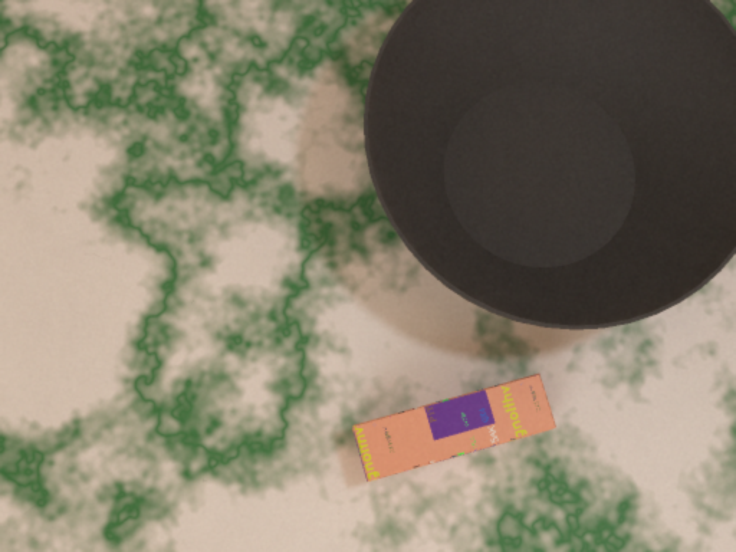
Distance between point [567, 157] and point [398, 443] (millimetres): 175 mm
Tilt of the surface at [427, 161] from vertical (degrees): 40 degrees
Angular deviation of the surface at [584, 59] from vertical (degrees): 39 degrees
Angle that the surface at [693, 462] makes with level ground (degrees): 0 degrees
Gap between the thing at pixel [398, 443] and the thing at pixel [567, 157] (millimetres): 32 mm
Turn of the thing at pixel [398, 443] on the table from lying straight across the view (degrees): 16 degrees
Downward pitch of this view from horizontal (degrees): 78 degrees
